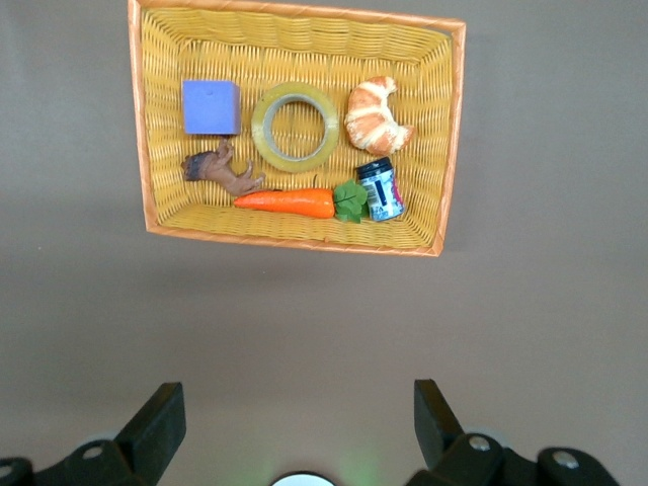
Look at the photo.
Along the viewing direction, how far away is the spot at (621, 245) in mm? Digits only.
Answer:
585
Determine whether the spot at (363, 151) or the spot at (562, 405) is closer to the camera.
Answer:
spot at (363, 151)
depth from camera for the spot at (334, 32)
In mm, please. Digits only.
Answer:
476
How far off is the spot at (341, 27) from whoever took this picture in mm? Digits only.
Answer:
466
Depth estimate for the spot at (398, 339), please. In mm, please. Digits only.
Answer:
618
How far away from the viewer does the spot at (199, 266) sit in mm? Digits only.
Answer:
590
